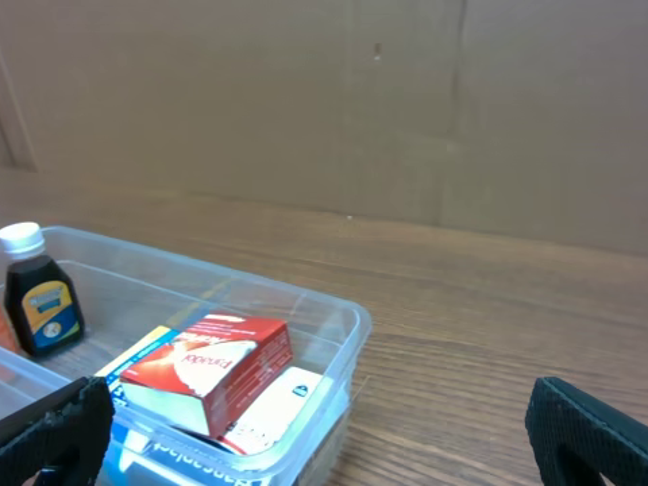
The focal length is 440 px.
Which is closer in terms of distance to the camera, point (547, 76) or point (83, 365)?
point (83, 365)

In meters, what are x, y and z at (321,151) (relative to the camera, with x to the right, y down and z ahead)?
(-0.003, -0.135, 0.650)

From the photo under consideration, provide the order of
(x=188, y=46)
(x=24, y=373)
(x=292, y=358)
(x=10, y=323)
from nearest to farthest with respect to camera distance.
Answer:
(x=24, y=373) → (x=292, y=358) → (x=10, y=323) → (x=188, y=46)

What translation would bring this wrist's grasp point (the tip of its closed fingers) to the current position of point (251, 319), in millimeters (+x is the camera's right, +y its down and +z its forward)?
(-49, 20, 216)

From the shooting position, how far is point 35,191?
30.92 inches

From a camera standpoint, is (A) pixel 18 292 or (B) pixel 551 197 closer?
(A) pixel 18 292

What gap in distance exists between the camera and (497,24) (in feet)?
1.664

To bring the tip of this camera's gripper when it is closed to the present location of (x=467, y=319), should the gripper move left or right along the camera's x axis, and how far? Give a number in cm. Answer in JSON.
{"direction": "right", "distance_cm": 14.3}

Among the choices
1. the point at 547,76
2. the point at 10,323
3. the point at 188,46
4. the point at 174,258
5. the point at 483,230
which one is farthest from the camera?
the point at 188,46

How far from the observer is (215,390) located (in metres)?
0.241

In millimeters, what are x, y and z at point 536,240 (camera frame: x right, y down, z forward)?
(283, -3, 588)

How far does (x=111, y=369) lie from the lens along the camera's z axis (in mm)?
314

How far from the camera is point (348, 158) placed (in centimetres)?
63.9

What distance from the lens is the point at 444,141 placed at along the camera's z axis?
0.581 metres

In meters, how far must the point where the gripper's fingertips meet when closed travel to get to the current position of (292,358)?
0.217

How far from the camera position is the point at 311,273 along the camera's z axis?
514 mm

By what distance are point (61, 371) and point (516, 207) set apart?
1.799 feet

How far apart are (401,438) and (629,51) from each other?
47.0 cm

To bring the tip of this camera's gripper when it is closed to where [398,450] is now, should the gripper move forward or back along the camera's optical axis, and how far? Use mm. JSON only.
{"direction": "forward", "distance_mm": 202}

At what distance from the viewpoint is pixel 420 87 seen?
0.565 meters

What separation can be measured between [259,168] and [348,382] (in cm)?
48.5

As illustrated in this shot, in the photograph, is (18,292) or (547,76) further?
(547,76)

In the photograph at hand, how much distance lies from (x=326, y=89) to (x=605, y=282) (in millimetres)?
420

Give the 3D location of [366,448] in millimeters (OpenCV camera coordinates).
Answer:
(29, 140, 297)

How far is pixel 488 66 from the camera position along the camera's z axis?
0.529 metres

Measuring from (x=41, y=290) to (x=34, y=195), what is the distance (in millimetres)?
511

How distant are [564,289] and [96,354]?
0.474m
